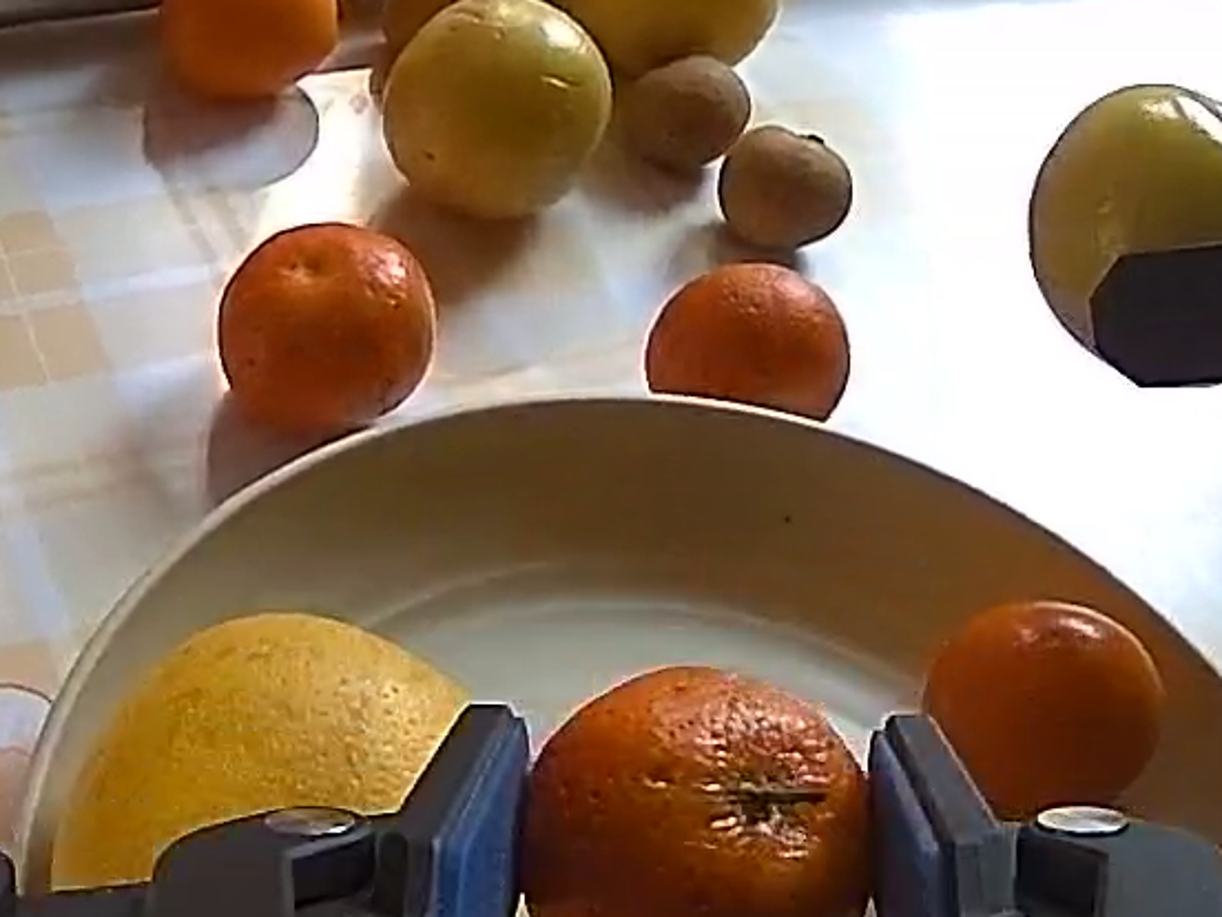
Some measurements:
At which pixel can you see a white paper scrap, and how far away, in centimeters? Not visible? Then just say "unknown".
unknown
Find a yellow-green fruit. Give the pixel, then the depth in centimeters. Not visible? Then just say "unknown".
(x=496, y=100), 32.1 centimetres
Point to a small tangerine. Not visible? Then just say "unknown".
(x=1043, y=672)
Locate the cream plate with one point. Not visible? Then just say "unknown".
(x=629, y=539)
